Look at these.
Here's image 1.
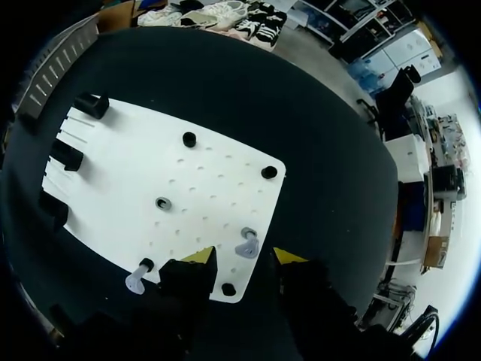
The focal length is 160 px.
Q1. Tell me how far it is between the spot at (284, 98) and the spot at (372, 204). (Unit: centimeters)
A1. ~24.1 centimeters.

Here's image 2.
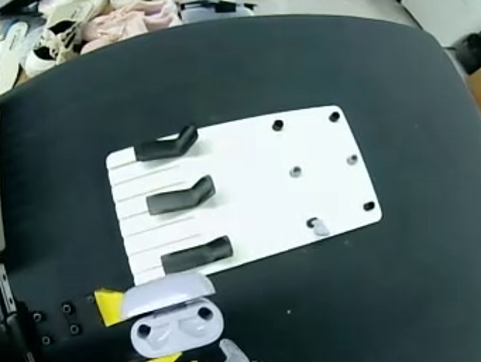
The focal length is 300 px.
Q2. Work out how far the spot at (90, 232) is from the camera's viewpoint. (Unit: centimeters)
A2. ~29.7 centimeters.

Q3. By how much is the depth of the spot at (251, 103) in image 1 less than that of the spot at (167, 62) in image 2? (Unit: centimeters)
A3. 21.0 centimeters.

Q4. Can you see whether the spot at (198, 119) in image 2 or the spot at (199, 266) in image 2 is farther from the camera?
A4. The spot at (198, 119) in image 2.

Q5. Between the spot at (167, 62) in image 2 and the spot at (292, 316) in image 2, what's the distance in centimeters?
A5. ~35.6 centimeters.

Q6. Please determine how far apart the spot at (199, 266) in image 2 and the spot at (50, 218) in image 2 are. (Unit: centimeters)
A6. ~18.9 centimeters.

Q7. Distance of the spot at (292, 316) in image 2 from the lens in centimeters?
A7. ~29.9 centimeters.

